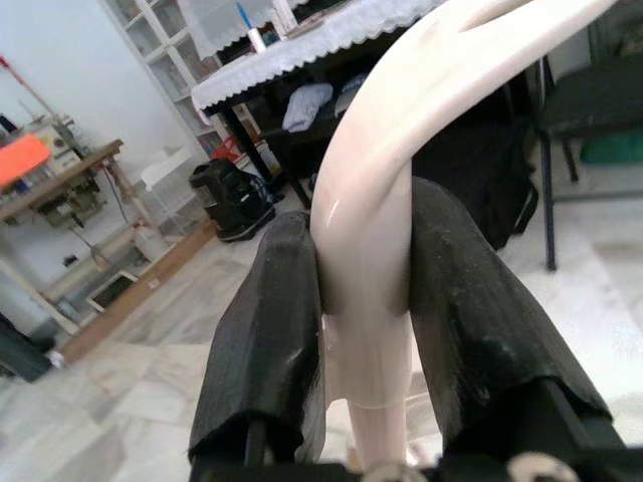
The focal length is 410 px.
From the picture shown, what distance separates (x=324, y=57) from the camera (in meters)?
1.443

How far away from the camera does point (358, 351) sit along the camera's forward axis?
94 mm

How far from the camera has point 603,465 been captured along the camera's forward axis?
0.236ft

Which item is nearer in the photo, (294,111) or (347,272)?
(347,272)

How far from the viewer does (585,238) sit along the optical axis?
1015 mm

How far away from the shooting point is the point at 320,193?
0.275ft

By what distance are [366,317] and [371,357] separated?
0.56 inches

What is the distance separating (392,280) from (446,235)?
1.4cm

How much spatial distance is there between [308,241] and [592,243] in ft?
3.715

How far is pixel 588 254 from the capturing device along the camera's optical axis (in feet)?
3.203

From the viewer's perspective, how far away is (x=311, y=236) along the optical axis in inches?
3.30

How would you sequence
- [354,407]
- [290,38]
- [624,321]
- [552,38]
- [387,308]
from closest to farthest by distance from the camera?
[552,38] < [387,308] < [354,407] < [624,321] < [290,38]

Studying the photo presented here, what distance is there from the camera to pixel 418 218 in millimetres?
74

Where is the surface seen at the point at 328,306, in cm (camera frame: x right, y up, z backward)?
(0.1, -1.5, -8.7)

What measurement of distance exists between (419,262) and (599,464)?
0.157 ft

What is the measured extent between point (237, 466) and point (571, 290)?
1025mm

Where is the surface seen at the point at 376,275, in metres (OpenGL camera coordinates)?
(0.010, -0.008, -0.076)

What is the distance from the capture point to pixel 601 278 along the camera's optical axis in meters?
0.919

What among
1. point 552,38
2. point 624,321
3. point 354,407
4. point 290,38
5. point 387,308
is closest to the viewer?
point 552,38

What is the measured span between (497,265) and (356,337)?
0.119 ft

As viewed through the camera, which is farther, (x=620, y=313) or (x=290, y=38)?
(x=290, y=38)

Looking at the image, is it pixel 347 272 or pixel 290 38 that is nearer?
pixel 347 272

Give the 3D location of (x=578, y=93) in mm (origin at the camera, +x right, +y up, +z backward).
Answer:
(568, 314, -901)
